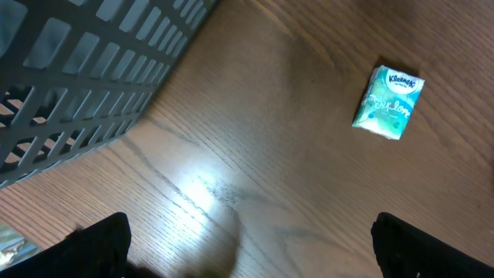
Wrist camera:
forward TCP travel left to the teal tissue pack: 20.7 centimeters
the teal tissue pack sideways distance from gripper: 16.5 centimeters to the right
